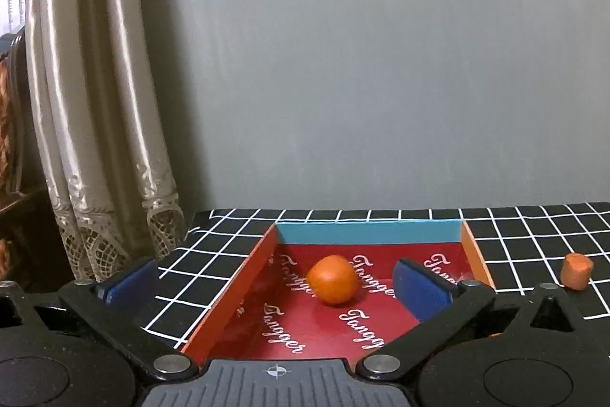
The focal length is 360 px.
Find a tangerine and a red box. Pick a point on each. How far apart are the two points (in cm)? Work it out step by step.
Tangerine: at (332, 279), depth ≈ 26.9 cm
Red box: at (373, 232), depth ≈ 29.1 cm
Difference in the image plane ≈ 5.0 cm
Depth difference = 29.1 - 26.9 = 2.2 cm
Total distance = √(difference in the image plane² + depth difference²) = √(5.0² + 2.2²) = 5.5 cm
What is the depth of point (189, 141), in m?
0.583
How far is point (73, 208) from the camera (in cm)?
48.1
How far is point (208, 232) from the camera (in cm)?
45.5
